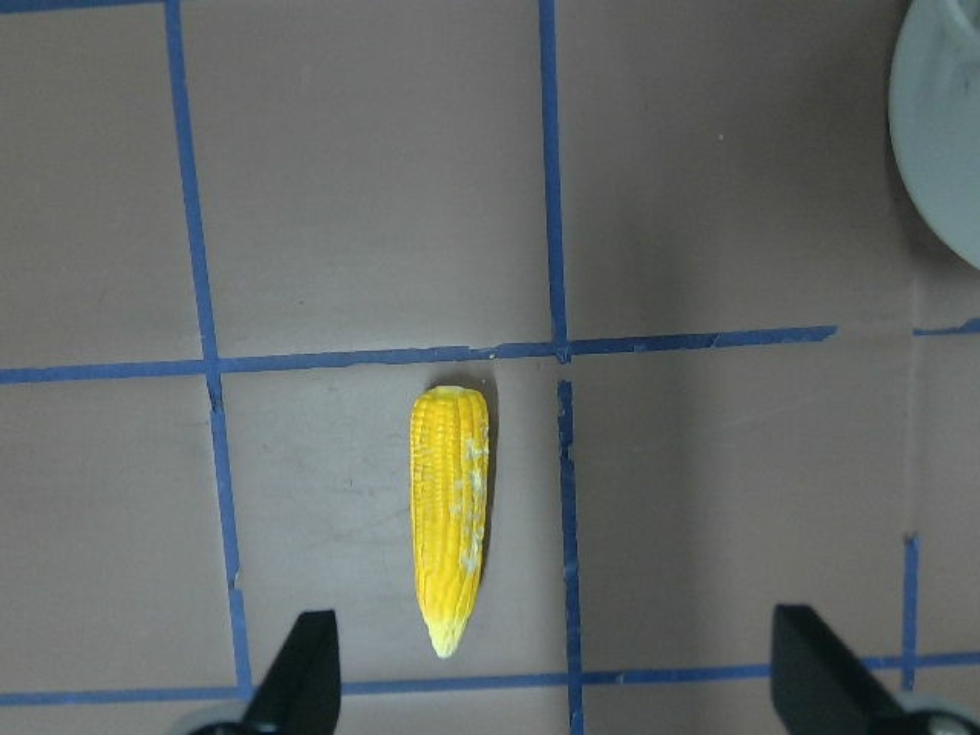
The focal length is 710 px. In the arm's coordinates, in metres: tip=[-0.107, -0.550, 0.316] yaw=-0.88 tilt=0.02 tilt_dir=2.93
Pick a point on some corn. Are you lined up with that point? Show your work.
Corn: at (450, 424)
Going straight down, the gripper lands at: (520, 398)
Gap right in the picture ≈ -0.045 m
Gap up in the picture ≈ -0.010 m
Picture right, in the arm's axes = (cos(yaw), sin(yaw)) = (cos(-0.88), sin(-0.88)) = (0.637, -0.771)
Picture up, in the arm's axes = (-sin(yaw), cos(yaw)) = (0.771, 0.637)
Move = gap right × picture right + gap up × picture up = -0.045 × (0.637, -0.771) + (-0.010) × (0.771, 0.637) = (-0.036, 0.028) m
Target = tip + move = (-0.107, -0.550) + (-0.036, 0.028) = (-0.143, -0.522) m
Length of the move = √((-0.036)² + 0.028²) = 0.046 m
Lined up (within 0.02 m)? 0.046 ≥ 0.02, so no
